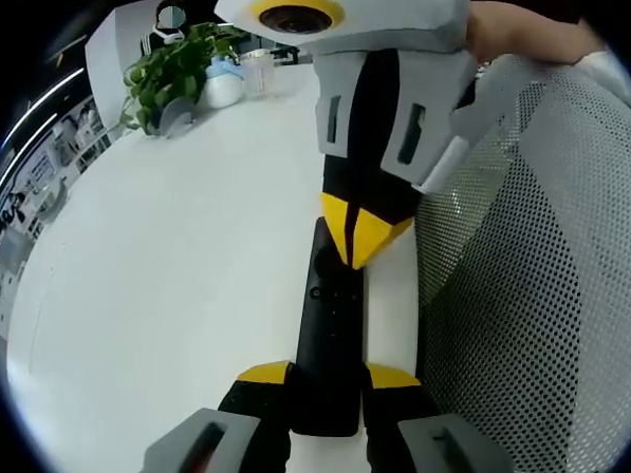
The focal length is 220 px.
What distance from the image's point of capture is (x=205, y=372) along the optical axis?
11.7 centimetres

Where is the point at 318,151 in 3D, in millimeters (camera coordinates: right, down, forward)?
(3, -110, 274)

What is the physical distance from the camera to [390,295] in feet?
0.478

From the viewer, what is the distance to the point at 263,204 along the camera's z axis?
0.704ft

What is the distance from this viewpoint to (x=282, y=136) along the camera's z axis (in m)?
0.315

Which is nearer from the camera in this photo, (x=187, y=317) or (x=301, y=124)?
(x=187, y=317)

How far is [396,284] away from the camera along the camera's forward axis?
151 mm

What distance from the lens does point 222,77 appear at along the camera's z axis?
0.430 metres

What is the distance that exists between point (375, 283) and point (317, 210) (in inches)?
3.41

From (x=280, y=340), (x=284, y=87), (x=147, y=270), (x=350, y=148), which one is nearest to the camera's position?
(x=350, y=148)

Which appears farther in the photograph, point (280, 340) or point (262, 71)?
point (262, 71)

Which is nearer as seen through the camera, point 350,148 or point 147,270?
point 350,148

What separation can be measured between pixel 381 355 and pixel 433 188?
0.101 meters

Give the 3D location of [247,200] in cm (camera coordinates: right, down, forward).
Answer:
(-7.0, -3.8, 22.1)

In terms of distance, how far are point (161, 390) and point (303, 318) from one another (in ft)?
0.416

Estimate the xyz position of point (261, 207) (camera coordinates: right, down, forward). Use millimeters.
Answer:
(-53, -29, 212)

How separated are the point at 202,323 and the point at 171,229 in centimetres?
12.0

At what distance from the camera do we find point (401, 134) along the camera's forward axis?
3.10 inches

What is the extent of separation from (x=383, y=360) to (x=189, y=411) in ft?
0.447

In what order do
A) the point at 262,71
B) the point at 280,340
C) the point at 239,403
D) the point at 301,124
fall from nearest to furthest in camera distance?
the point at 239,403
the point at 280,340
the point at 301,124
the point at 262,71

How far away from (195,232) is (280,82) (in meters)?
0.685

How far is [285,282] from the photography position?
6.25 inches

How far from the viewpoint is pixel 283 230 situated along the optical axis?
0.190m
